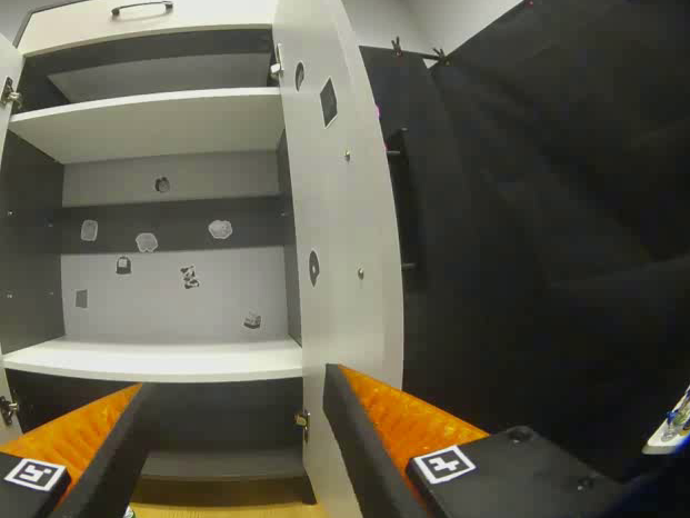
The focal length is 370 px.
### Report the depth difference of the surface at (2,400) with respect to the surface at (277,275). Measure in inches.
-18.7

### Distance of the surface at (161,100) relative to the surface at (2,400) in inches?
24.2

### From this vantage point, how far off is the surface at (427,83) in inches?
45.7

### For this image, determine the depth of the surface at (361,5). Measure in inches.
67.1

